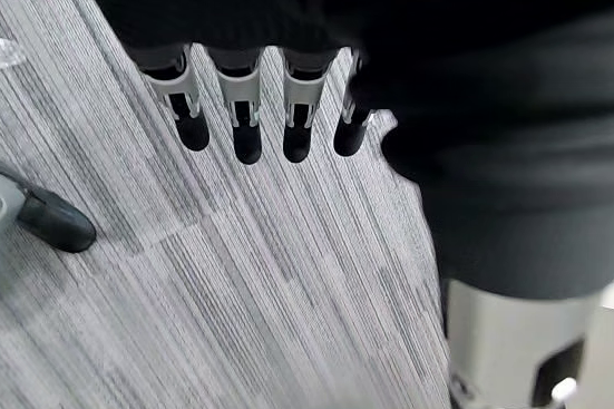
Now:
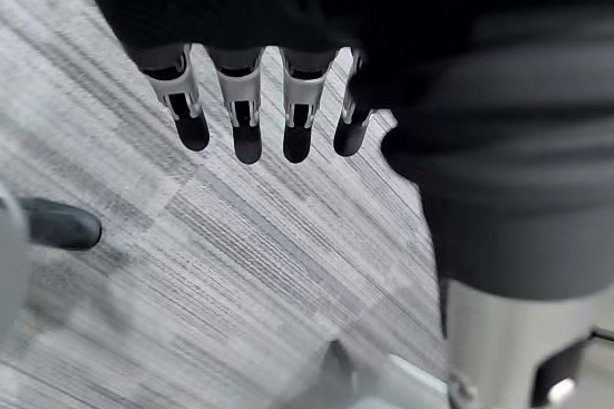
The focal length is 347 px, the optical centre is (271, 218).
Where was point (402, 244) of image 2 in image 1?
[364, 357]
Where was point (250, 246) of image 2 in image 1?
[221, 305]
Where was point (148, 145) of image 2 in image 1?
[170, 182]
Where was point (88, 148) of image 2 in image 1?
[116, 166]
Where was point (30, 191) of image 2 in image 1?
[48, 183]
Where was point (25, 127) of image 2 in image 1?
[71, 129]
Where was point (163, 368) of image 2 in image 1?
[89, 396]
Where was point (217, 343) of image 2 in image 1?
[152, 391]
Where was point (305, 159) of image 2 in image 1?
[302, 245]
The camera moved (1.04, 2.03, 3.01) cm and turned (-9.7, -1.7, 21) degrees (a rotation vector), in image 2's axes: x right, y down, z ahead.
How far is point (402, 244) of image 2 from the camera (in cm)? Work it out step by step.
Match in image 1: (364, 357)
Lens distortion: small
Corrected for the turn = (364, 357) rotated by (9.7, 1.7, -21) degrees = (403, 253)
Parallax in y = 253 - 244 = 9 px, too small to triangulate
Estimated depth ≈ 73.8 cm
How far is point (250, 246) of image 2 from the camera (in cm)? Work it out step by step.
Match in image 1: (221, 305)
Lens distortion: small
Corrected for the turn = (221, 305) rotated by (9.7, 1.7, -21) degrees = (255, 255)
Parallax in y = 255 - 246 = 9 px, too small to triangulate
Estimated depth ≈ 61.2 cm
